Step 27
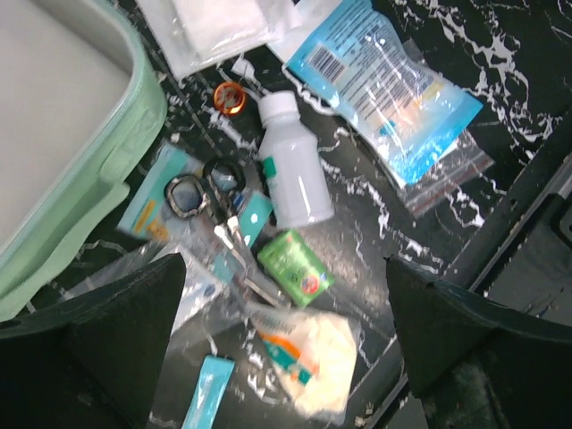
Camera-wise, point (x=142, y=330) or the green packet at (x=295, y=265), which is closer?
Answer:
point (x=142, y=330)
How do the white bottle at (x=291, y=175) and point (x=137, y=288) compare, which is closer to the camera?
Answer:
point (x=137, y=288)
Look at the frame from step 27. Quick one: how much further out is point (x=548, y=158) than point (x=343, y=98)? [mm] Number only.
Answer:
50
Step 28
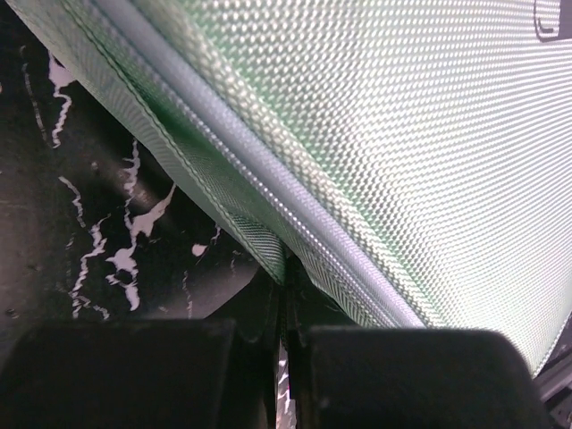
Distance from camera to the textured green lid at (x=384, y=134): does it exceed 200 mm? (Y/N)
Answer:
N
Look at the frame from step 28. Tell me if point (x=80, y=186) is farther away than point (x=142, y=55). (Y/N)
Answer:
Y
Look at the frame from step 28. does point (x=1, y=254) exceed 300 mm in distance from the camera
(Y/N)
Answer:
N
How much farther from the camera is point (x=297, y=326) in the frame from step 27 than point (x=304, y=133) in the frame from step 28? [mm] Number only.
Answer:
211
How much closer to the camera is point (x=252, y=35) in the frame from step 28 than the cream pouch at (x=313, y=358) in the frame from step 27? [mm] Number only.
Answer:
216
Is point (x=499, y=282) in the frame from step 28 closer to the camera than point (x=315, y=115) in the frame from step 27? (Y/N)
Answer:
Y
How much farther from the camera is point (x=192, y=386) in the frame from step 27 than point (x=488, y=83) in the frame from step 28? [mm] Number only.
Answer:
187
